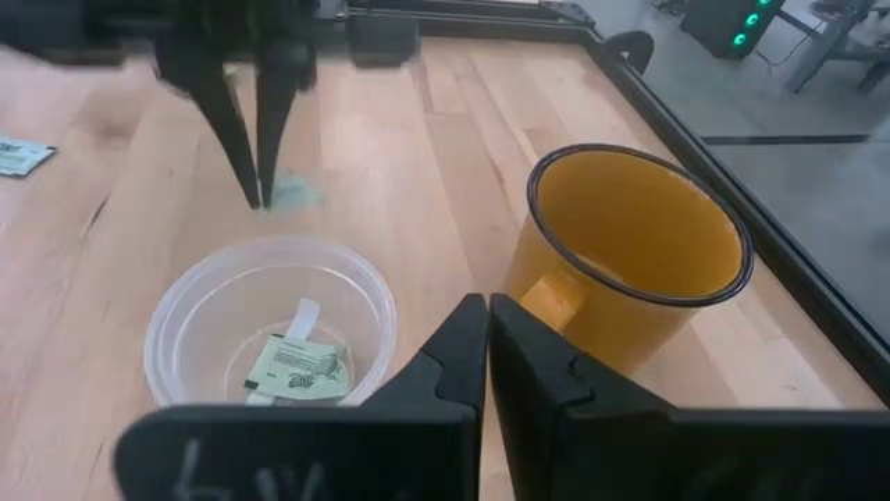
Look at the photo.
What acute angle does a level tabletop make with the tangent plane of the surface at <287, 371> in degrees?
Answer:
3°.
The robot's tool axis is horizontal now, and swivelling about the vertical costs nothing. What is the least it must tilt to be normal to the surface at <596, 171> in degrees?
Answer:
20°.
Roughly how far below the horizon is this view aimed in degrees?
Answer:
47°.
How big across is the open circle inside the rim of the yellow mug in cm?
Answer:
10.4 cm.
